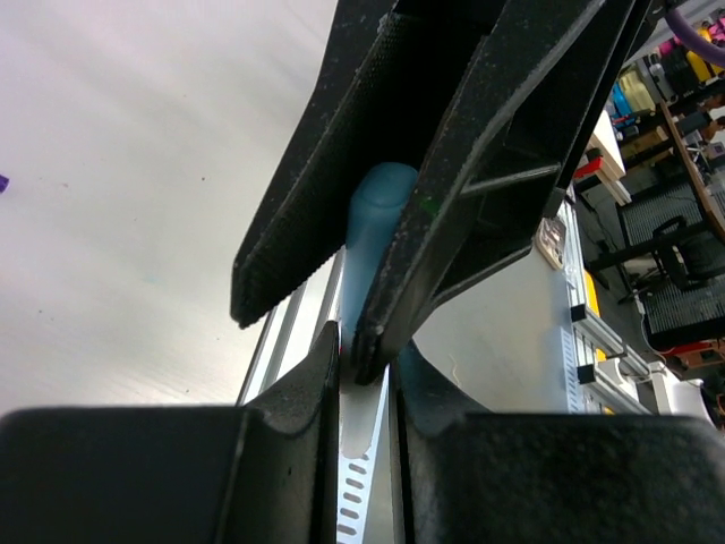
As for the spot at (506, 229) and the spot at (386, 275), the farther away is the spot at (506, 229).
Relative to the camera, the spot at (275, 308) sits at a depth of 35.9cm.
The spot at (698, 333) and the spot at (506, 229) are 435.9cm apart.
